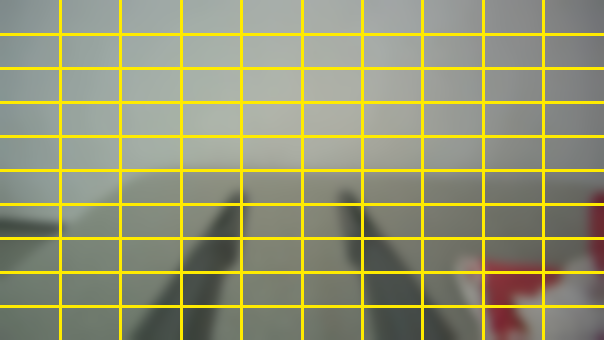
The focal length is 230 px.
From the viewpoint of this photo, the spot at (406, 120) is 576 millimetres away.
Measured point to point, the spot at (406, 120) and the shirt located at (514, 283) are 429 millimetres apart.
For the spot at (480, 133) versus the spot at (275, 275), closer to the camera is the spot at (275, 275).
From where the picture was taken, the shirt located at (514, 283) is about 214 millimetres away.
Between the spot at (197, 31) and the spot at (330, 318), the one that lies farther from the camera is the spot at (197, 31).
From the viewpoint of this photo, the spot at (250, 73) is 554 millimetres away.
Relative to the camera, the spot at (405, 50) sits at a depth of 503 millimetres.
